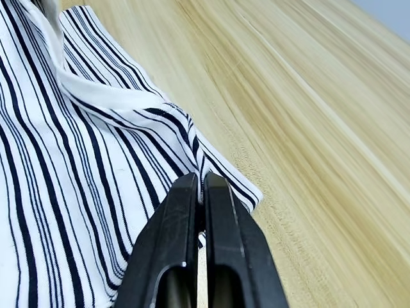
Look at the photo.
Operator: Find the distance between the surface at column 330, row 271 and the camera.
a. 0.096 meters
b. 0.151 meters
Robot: b. 0.151 meters
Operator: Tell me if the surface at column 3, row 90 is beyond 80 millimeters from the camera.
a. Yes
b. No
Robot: a. Yes
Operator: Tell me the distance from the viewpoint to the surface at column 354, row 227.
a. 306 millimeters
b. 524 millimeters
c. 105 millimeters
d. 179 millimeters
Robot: d. 179 millimeters
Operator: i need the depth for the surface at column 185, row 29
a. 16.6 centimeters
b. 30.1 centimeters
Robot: b. 30.1 centimeters
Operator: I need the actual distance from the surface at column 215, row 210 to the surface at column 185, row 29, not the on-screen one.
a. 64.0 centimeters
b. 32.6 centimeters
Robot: b. 32.6 centimeters
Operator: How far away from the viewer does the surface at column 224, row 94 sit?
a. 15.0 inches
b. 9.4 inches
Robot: b. 9.4 inches
